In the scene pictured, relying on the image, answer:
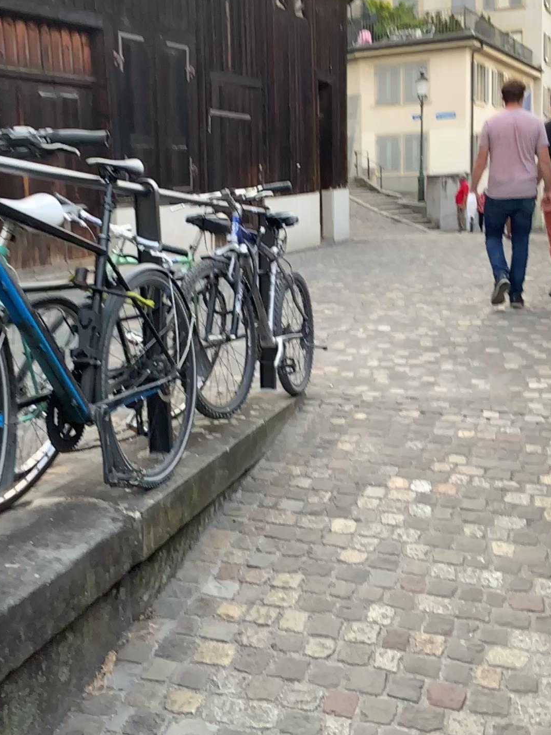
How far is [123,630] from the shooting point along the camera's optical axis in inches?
97.5

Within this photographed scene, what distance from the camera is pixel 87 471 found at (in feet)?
8.96

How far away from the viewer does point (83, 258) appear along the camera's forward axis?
2.36 m

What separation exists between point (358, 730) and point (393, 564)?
785mm

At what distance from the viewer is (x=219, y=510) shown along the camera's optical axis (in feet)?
10.5

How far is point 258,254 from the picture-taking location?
402 centimetres

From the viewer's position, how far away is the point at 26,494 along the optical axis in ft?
7.96

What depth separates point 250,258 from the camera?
4.00m

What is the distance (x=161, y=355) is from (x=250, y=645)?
3.15ft

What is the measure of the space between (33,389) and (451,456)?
2.08 meters

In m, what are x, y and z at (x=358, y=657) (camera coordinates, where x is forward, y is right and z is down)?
(2.32, 0.23, 0.79)

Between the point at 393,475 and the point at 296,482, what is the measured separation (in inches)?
15.8

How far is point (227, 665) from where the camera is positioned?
7.58 ft

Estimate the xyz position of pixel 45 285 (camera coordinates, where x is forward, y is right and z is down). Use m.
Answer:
(2.32, -0.65, -0.23)

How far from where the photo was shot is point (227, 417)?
3467mm

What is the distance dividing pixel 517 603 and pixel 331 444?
1390 millimetres

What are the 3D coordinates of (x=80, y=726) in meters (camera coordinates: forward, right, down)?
(2.12, -0.49, 0.90)
